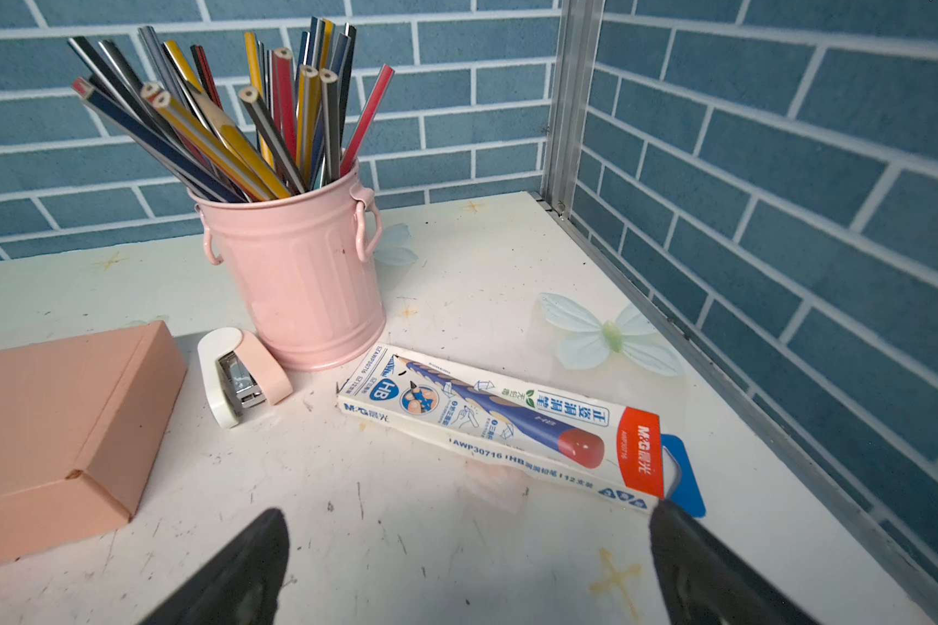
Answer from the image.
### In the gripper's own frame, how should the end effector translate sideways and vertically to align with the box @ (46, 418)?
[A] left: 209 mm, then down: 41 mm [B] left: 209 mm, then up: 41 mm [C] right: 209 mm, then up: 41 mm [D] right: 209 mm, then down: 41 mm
[A] left: 209 mm, then down: 41 mm

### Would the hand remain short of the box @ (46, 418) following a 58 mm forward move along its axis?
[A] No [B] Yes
[B] Yes

